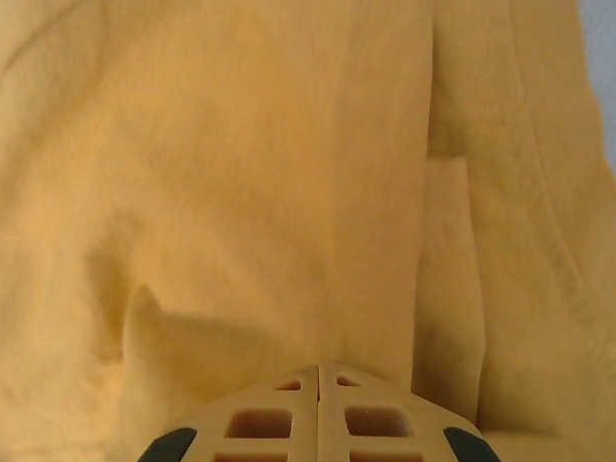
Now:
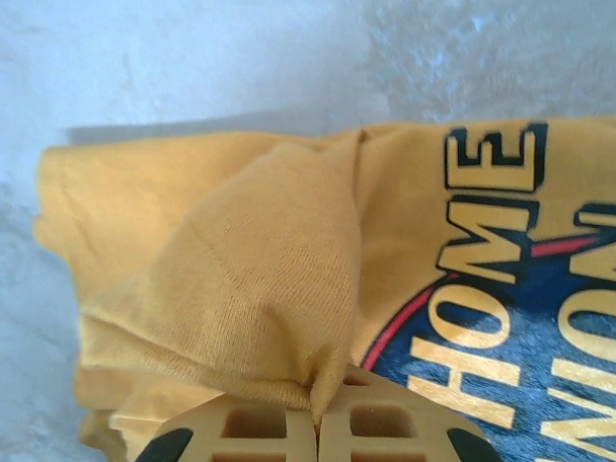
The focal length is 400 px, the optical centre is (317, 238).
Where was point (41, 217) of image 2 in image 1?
out of view
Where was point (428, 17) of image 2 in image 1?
out of view
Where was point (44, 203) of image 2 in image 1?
out of view
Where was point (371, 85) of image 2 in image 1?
out of view
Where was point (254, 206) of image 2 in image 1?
out of view
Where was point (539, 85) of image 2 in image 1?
out of view
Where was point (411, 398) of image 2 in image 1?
on the gripper
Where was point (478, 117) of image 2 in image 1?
out of view
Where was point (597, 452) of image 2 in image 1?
out of view
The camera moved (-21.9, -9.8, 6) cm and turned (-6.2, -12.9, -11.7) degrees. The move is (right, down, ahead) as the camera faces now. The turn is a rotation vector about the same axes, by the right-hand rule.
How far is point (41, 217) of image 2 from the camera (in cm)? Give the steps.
Same point in image 1: out of view, so can't triangulate
Depth by eye ≈ 21.7 cm
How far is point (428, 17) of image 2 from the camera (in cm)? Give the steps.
Same point in image 1: out of view, so can't triangulate
Depth by eye ≈ 12.8 cm
